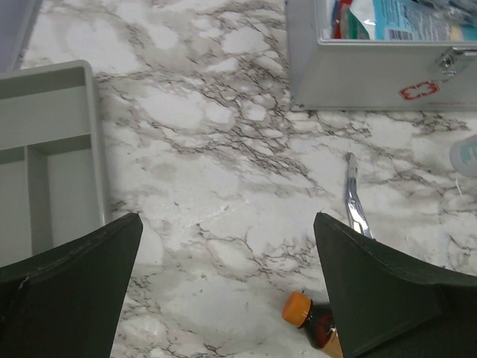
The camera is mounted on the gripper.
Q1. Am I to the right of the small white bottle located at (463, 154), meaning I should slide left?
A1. no

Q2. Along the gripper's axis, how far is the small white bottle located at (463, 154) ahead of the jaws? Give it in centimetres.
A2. 14.7

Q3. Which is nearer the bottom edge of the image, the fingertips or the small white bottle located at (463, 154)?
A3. the fingertips

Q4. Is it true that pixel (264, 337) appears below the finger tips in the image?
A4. yes

